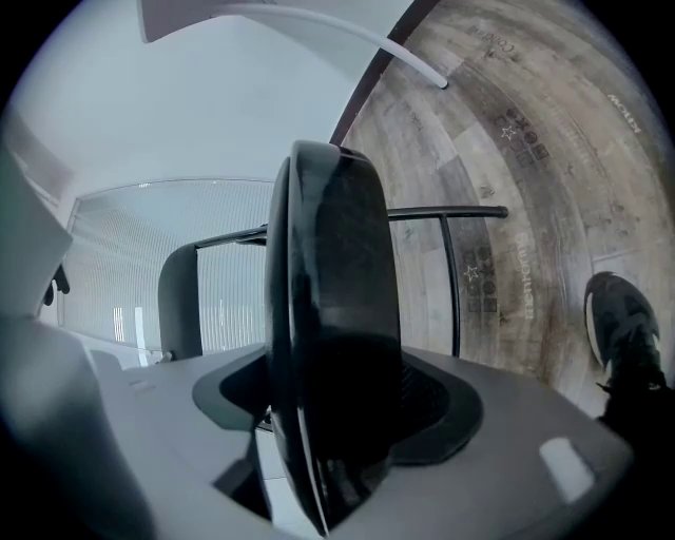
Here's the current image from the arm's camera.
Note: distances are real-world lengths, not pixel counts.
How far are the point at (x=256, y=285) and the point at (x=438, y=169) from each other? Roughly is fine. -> approximately 975 millimeters
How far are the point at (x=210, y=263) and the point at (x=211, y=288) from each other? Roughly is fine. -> approximately 143 millimeters
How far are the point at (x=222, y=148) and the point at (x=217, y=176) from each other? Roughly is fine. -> approximately 287 millimeters
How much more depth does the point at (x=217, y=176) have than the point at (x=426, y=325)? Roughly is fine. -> approximately 390 millimeters
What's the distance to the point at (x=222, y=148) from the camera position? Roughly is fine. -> approximately 847 millimeters
